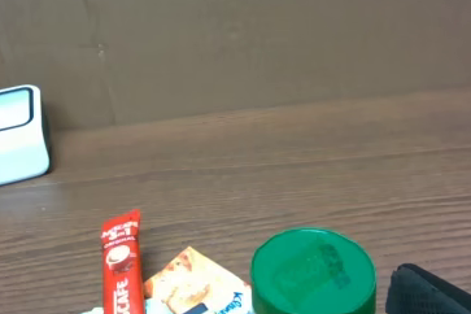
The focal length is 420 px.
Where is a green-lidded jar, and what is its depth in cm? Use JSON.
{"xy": [312, 269], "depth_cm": 22.0}
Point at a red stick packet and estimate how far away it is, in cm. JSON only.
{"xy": [123, 304], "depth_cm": 27.0}
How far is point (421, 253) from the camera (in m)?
0.324
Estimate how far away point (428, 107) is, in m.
0.540
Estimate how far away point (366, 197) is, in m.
0.396
